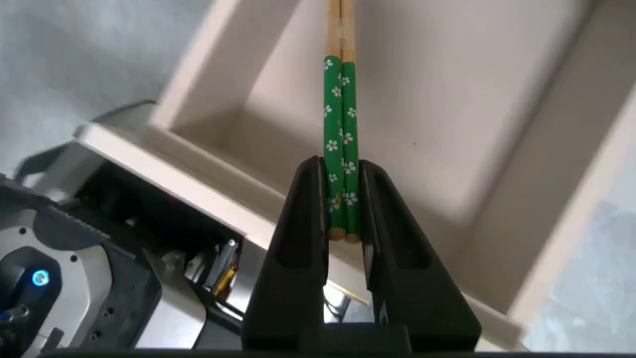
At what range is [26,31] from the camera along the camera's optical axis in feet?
2.654

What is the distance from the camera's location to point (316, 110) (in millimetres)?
423

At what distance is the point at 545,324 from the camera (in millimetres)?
803

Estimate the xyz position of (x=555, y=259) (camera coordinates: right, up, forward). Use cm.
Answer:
(18.8, -6.4, 25.3)

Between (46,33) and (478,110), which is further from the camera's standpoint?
(46,33)

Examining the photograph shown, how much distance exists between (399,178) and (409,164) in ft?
0.076

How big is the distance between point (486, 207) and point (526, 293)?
15.4cm

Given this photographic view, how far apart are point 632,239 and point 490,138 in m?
0.660

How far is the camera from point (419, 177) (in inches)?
16.80

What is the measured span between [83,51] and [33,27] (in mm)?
143

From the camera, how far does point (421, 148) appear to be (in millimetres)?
429

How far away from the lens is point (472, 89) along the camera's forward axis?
16.84 inches

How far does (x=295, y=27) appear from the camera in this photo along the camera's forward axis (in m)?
0.414

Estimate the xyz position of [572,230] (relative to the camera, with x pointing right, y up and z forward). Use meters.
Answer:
(0.199, -0.041, 0.250)

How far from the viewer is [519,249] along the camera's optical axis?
0.291m

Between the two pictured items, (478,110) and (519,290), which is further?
(478,110)

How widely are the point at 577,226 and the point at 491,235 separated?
10.2cm

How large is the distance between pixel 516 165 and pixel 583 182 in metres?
0.122

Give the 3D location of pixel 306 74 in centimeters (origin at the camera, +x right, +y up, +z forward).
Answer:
(-1.3, 13.5, 42.2)

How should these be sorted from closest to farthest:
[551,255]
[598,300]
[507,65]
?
1. [551,255]
2. [507,65]
3. [598,300]

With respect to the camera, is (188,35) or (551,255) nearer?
(551,255)

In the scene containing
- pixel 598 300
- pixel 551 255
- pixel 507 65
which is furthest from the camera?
pixel 598 300

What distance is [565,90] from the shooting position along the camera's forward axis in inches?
13.45
